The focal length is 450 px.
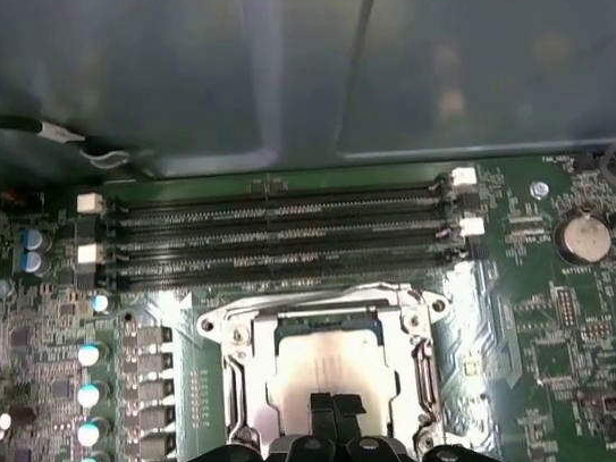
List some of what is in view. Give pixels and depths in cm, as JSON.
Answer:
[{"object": "coin battery", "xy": [581, 237], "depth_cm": 18.8}, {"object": "cpu cover", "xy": [252, 346], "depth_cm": 17.4}]

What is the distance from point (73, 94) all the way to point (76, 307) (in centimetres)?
8.8

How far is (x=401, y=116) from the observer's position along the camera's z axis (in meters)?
0.159

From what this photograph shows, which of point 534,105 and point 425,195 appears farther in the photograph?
point 425,195

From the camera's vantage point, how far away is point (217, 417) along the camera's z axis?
0.172 metres

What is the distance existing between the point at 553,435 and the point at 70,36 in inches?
8.35

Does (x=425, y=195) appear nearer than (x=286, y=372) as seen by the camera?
No

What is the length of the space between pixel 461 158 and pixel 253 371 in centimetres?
12.6

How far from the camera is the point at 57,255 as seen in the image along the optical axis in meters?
0.183

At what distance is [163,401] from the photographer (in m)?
0.172

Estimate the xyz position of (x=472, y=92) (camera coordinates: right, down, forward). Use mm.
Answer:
(53, -45, 147)

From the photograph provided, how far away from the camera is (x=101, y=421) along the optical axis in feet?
0.549

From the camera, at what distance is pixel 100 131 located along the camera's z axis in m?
0.156

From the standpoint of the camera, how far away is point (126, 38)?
11.1cm

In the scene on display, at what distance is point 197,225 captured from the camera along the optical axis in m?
0.186

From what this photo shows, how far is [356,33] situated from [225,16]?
0.106ft

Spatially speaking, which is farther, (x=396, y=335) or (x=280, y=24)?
(x=396, y=335)

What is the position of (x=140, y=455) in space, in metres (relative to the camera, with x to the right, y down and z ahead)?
(-0.064, 0.085, 0.166)
